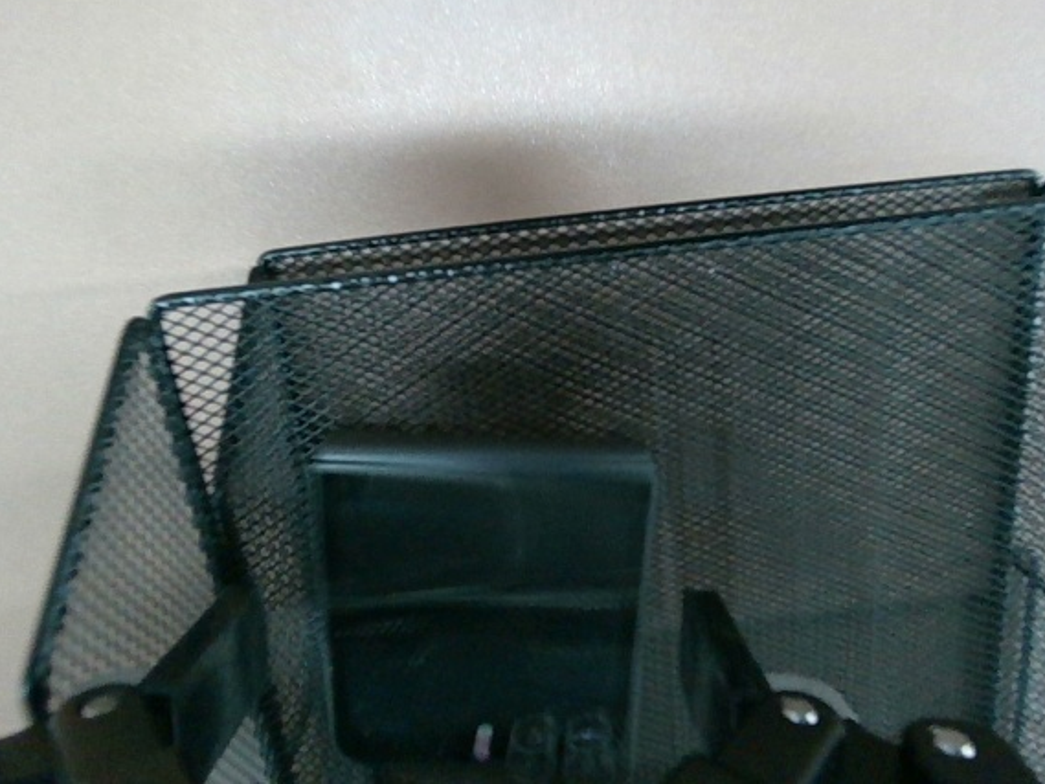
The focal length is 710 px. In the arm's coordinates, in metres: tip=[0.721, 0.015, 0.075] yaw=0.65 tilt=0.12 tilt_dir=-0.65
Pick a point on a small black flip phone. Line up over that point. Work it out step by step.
Small black flip phone: pixel (483, 582)
Going straight down, the gripper lands at: (479, 598)
Offset right in the picture ≈ 0.002 m
Offset up in the picture ≈ 0.004 m
Picture right, in the arm's axes = (cos(yaw), sin(yaw)) = (cos(0.65), sin(0.65)) = (0.796, 0.605)
Picture up, in the arm's axes = (-sin(yaw), cos(yaw)) = (-0.605, 0.796)
Move = offset right × picture right + offset up × picture up = 0.002 × (0.796, 0.605) + 0.004 × (-0.605, 0.796) = (-0.001, 0.004) m
Goal = tip + move = (0.721, 0.015) + (-0.001, 0.004) = (0.720, 0.019) m
Distance to move = √((-0.001)² + 0.004²) = 0.004 m
Lined up already (within 0.02 m)? 0.004 < 0.02, so yes
